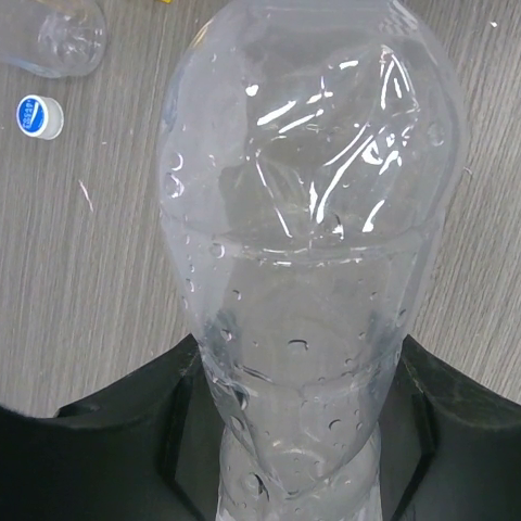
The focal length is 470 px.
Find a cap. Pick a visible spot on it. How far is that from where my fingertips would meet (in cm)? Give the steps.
Where the fingertips would meet: pixel (297, 319), depth ≈ 14.9 cm
Cap: pixel (40, 114), depth ≈ 33.4 cm
Forward = object depth - fingertip depth = 33.4 - 14.9 = 18.5 cm
Right of the fingertips ≈ -18.8 cm
Down from the fingertips ≈ -12.4 cm
Total distance = sqrt(forward^2 + right^2 + down^2) = sqrt(18.5^2 + (-18.8)^2 + (-12.4)^2) = 29.1 cm
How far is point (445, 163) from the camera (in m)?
0.265
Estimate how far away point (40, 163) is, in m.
0.358
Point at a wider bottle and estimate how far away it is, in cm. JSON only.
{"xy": [43, 35], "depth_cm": 27.9}
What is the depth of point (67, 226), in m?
0.357
